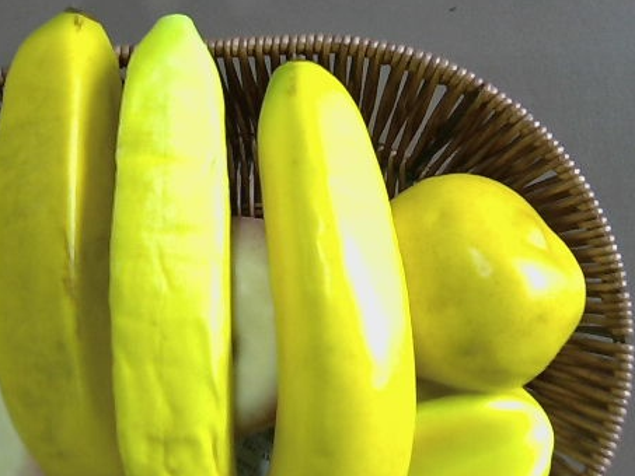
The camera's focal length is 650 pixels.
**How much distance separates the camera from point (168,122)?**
about 197 mm

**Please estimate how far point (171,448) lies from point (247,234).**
about 74 mm

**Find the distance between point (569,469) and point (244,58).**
about 196 mm

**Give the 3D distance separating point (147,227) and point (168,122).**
about 34 mm

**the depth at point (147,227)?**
about 188 mm

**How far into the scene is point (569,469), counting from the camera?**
about 249 mm

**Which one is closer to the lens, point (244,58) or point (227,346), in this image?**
point (227,346)

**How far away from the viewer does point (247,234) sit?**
about 223 mm

